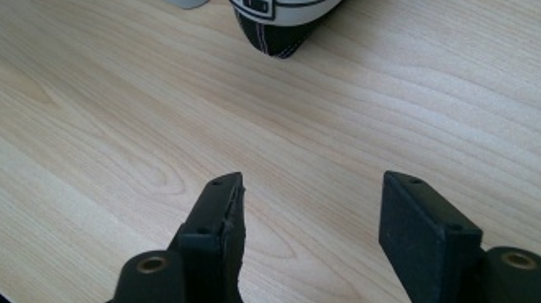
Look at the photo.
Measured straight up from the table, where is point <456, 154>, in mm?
It's 0 mm up.
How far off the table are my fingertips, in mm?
I'd estimate 84 mm.
